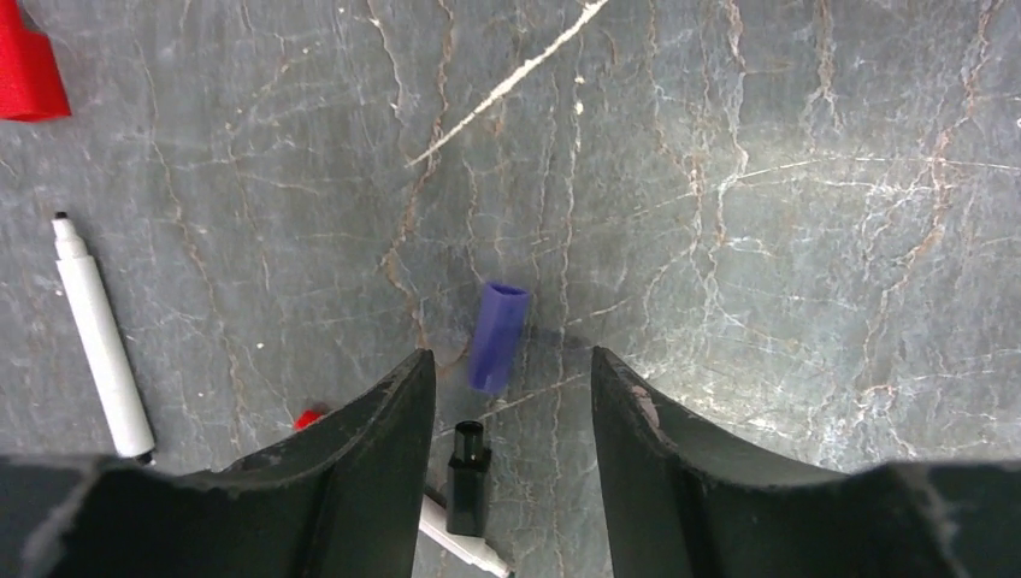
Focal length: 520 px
> gripper aperture needed for the blue-purple pen cap? Measure in mm. Tell me briefly.
About 12 mm, judging by the image.
> Where along the depth axis is the blue-purple pen cap, counting from the camera? Measure in mm. Tell me briefly.
About 145 mm from the camera.
> How long does the blue-purple pen cap measure from end to end? Measure in mm. Tell me briefly.
Looks like 32 mm.
